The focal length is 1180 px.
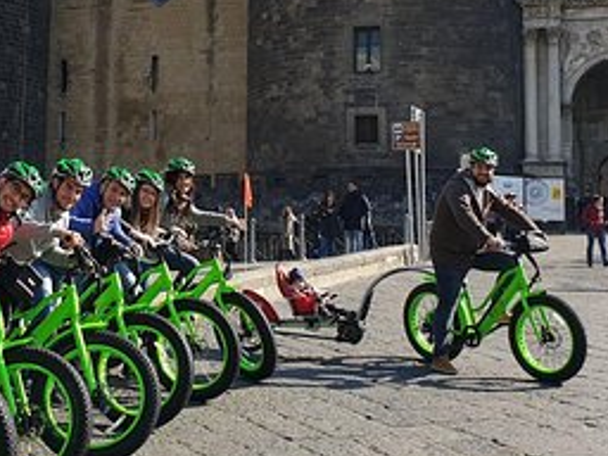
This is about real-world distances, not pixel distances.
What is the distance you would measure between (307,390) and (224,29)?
30.1m

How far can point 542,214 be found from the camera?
101 ft

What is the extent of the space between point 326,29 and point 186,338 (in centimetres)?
2618

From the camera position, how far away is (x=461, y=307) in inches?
346

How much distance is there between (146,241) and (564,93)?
1062 inches

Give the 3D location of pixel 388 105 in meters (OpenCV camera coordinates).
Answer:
(2.20, -3.27, 31.83)

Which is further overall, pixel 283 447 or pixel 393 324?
pixel 393 324

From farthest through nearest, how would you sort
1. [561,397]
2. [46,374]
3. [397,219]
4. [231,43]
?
1. [231,43]
2. [397,219]
3. [561,397]
4. [46,374]

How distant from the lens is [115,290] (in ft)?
21.2

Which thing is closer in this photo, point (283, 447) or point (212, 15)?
point (283, 447)

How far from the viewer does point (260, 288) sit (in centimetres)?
1348

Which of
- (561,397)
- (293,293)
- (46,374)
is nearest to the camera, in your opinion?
(46,374)

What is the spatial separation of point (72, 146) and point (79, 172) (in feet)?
103

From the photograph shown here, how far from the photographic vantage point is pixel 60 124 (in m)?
37.5

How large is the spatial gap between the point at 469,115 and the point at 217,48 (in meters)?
9.06

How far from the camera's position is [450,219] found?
28.0 feet

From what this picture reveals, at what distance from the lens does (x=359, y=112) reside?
32094mm

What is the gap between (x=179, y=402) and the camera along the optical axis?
623cm

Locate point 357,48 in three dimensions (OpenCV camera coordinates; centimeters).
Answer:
(143, -488, 3228)

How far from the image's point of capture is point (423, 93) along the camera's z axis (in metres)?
31.6

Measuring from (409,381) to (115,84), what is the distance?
3035cm

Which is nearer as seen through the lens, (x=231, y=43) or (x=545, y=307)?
(x=545, y=307)

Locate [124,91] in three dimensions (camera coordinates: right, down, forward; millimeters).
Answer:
(-5724, -4371, 37310)
